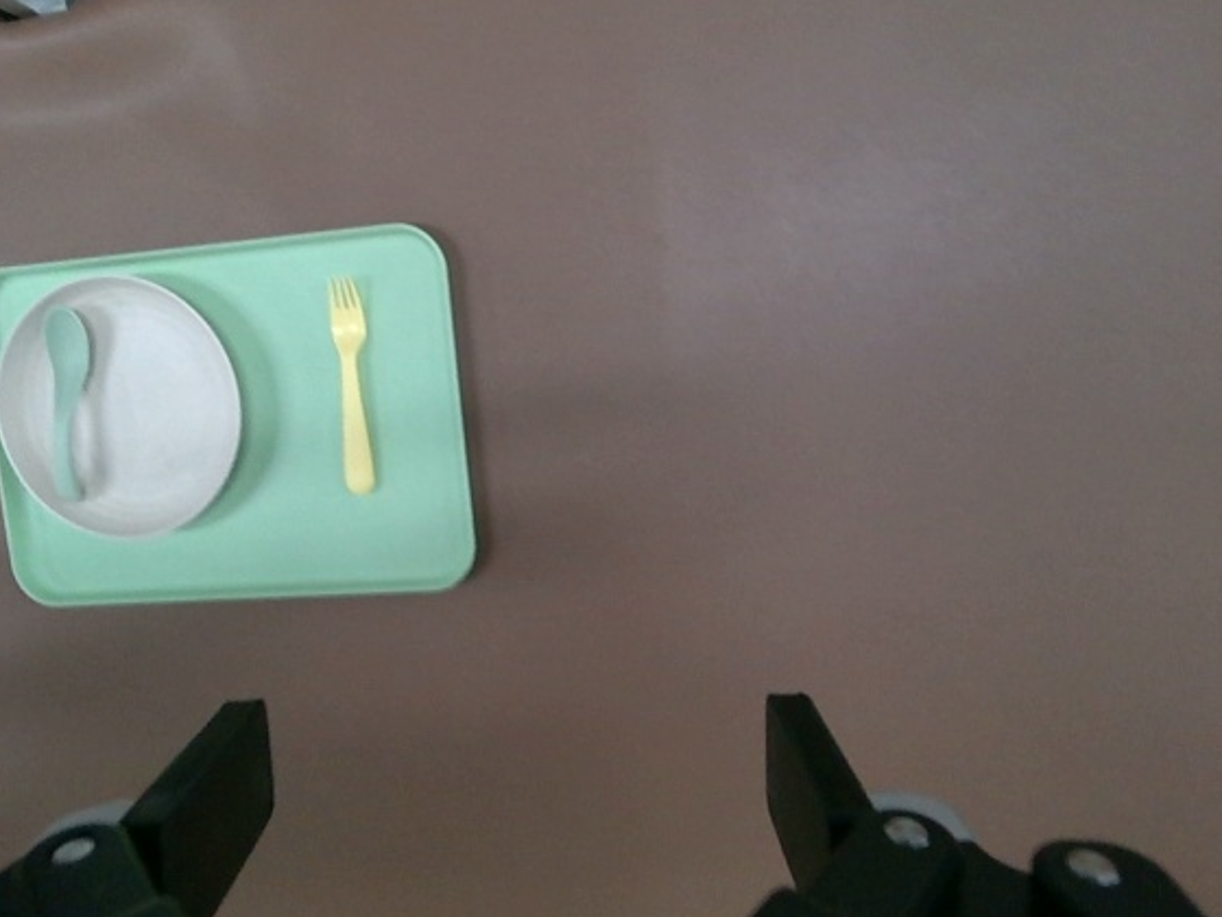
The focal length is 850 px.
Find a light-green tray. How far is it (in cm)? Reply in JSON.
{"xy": [286, 533], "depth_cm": 63.8}
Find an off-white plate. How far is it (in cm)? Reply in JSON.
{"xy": [160, 409], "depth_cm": 63.8}
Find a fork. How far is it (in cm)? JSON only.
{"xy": [343, 300], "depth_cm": 61.1}
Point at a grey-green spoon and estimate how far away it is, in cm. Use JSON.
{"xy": [68, 341], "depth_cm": 63.2}
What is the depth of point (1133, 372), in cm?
54.7
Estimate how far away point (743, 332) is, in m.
0.58
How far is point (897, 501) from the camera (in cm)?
57.7
